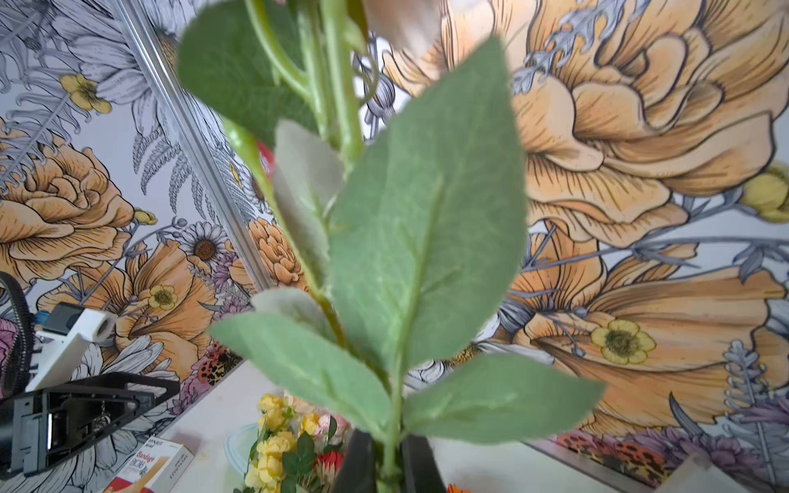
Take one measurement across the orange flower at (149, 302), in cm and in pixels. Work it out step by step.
Physical span ≈ 28.0 cm
Edges: (135, 257), (172, 370)
Apparent span = sqrt((172 - 135)^2 + (370 - 257)^2) = 119 px
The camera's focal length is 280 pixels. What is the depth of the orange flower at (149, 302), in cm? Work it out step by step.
Depth = focal length * physical span / apparent span = 280 * 28.0 / 119 = 65.9 cm
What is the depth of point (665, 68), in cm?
21.7
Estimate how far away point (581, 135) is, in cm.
26.5
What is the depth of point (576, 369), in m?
0.39
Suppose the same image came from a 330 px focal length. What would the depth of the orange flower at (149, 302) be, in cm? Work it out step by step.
Depth = focal length * physical span / apparent span = 330 * 28.0 / 119 = 77.6 cm
